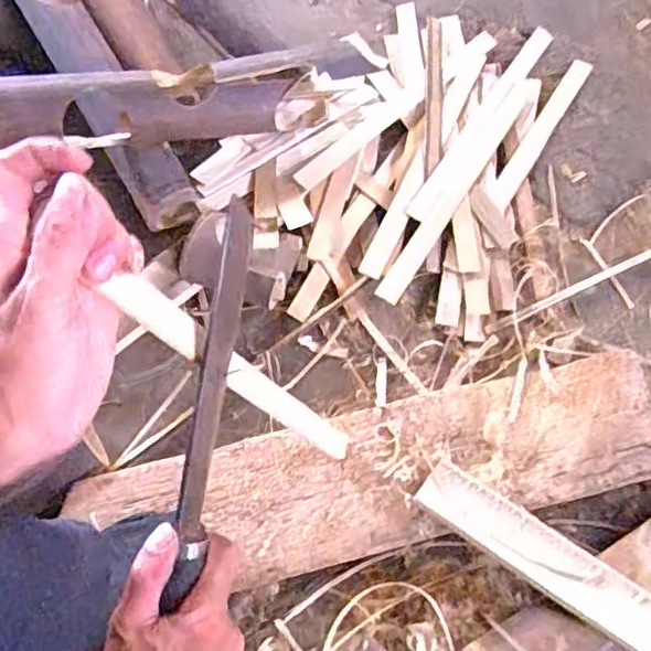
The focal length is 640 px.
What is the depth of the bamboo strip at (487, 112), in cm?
73.3
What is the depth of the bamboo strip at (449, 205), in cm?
69.6
